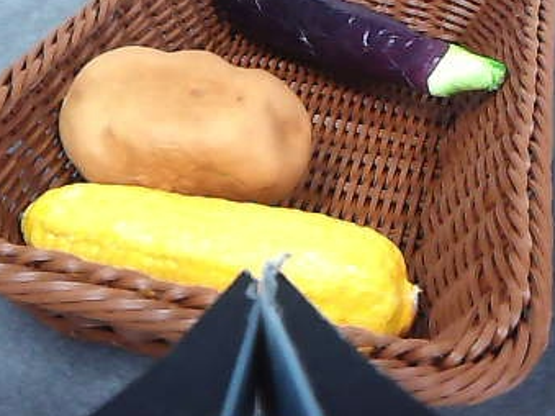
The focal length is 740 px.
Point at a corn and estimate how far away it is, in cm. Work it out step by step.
Location: (216, 251)
Edges: (41, 196), (418, 291)
Size in pixels = sqrt((418 - 41)^2 + (291 - 196)^2) = 389 px
Physical size ≈ 12.5 cm
Distance from the camera = focal length * physical size / size in pixels = 740 * 12.5 / 389 = 23.8 cm
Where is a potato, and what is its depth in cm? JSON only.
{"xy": [187, 123], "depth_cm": 24.5}
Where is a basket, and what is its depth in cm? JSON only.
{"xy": [498, 166], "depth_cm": 24.9}
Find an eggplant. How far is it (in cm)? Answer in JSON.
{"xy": [347, 27], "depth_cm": 33.5}
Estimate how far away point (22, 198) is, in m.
0.259
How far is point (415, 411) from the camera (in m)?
0.084
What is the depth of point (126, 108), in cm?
24.9
